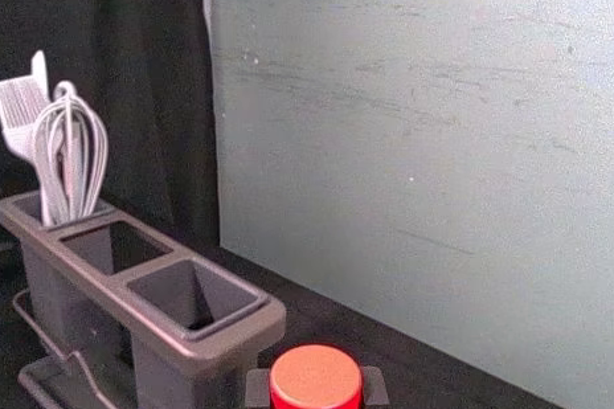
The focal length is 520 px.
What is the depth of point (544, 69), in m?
0.629
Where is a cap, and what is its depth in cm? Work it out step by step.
Location: (315, 396)
Edges: (270, 403), (363, 403)
Size in pixels = 363 - 270 = 93 px
Actual size ~ 2.5 cm
Distance = focal length * actual size / size in pixels = 520 * 2.5 / 93 = 14.0 cm
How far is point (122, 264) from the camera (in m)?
0.327
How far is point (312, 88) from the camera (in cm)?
86.2
